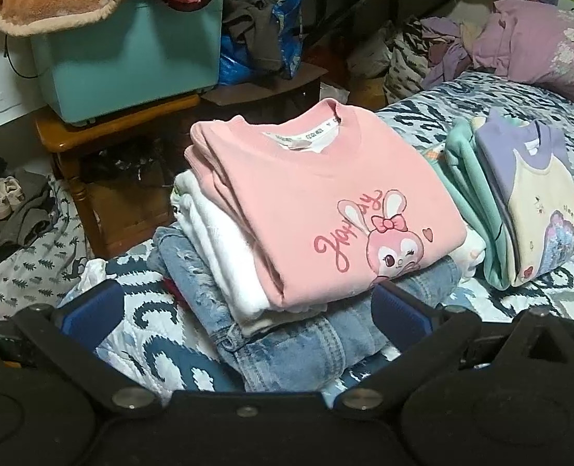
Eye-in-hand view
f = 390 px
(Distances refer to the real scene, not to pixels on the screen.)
Prompt: Can you measure point (x=197, y=96) to point (x=106, y=380)?
Response: 930 mm or so.

Prompt: Can you measure the wooden table at (x=111, y=126) to the white garment at (x=231, y=256)?
Response: 698 mm or so.

Prompt: Can you measure point (x=181, y=214) to the teal bin at (x=127, y=64)?
Response: 600 mm or so.

Prompt: Can you measure point (x=198, y=293) to point (x=446, y=65)?
Response: 1444 mm or so.

